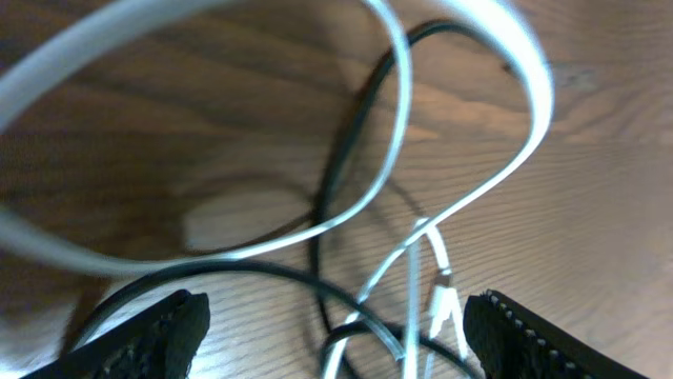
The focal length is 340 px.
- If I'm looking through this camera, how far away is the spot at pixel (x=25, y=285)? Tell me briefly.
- Seen from the camera, the spot at pixel (x=25, y=285) lies at a depth of 0.090 m.
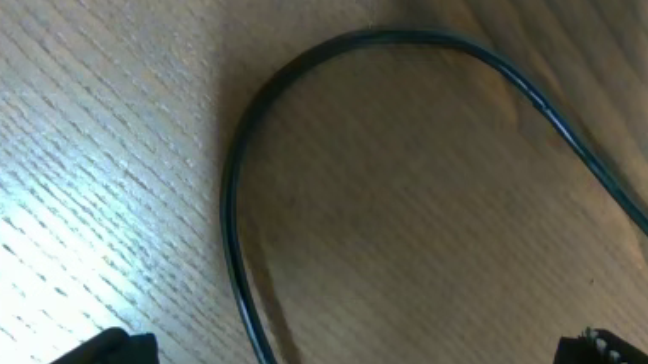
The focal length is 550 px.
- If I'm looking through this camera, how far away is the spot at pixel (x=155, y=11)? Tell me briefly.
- Seen from the camera, the spot at pixel (x=155, y=11) lies at a depth of 0.153 m.
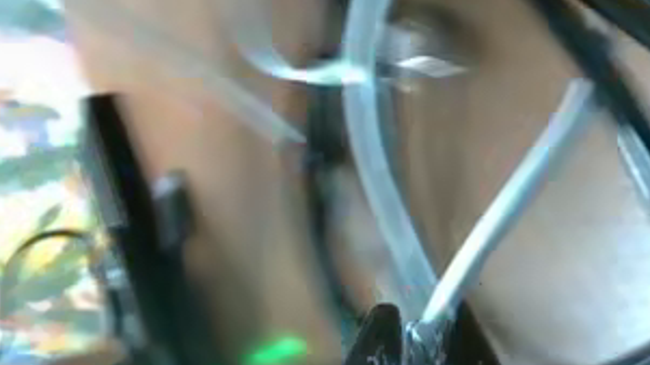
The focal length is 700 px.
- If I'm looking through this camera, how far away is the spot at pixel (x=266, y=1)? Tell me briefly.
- Seen from the camera, the spot at pixel (x=266, y=1) lies at a depth of 0.241 m.
